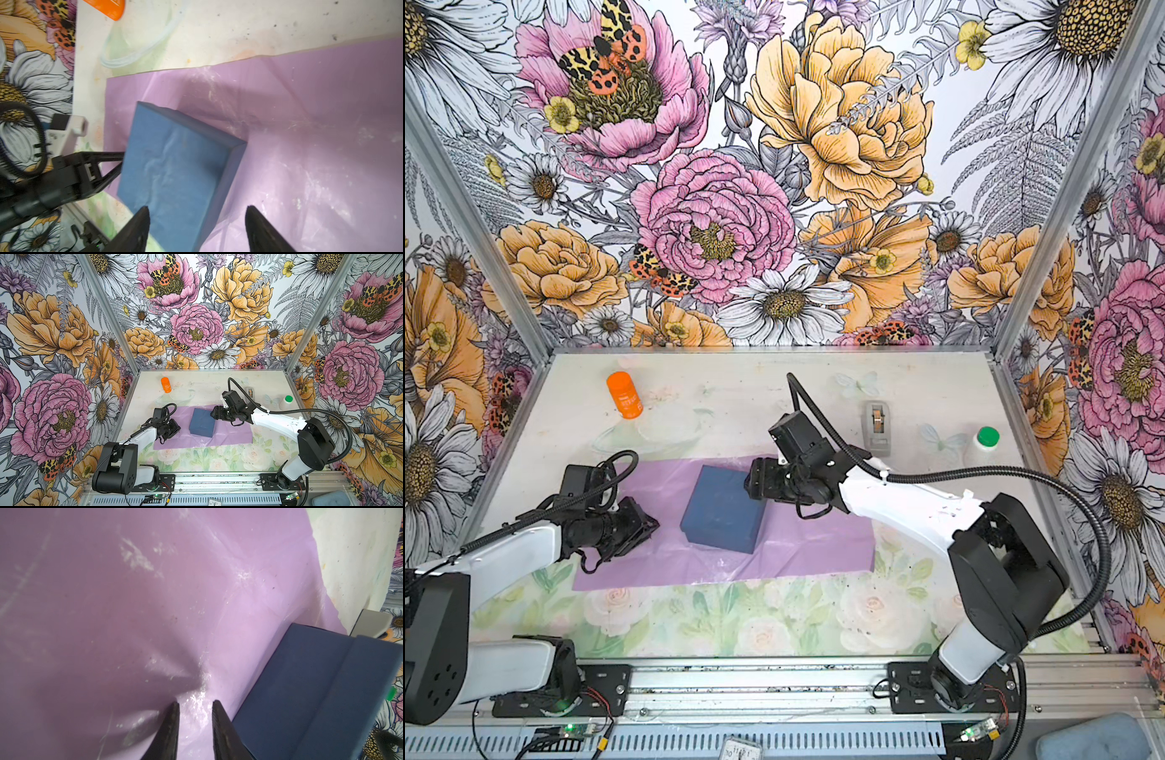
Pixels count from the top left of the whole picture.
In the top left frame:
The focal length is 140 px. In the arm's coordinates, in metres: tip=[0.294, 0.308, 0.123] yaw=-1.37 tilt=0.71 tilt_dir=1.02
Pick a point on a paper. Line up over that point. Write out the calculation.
Paper: pixel (316, 130)
Going straight down, the gripper lands at: (217, 194)
Gap right in the picture ≈ 0.078 m
Gap up in the picture ≈ 0.052 m
Picture right, in the arm's axes = (cos(yaw), sin(yaw)) = (cos(-1.37), sin(-1.37)) = (0.199, -0.980)
Picture up, in the arm's axes = (-sin(yaw), cos(yaw)) = (0.980, 0.199)
Move = gap right * picture right + gap up * picture up = 0.078 * (0.199, -0.980) + 0.052 * (0.980, 0.199) = (0.066, -0.066) m
New position = tip + move = (0.294, 0.308) + (0.066, -0.066) = (0.360, 0.242) m
Length of the move = sqrt(0.066^2 + (-0.066)^2) = 0.093 m
Lined up before moving (within 0.02 m)? 0.093 >= 0.02, so no
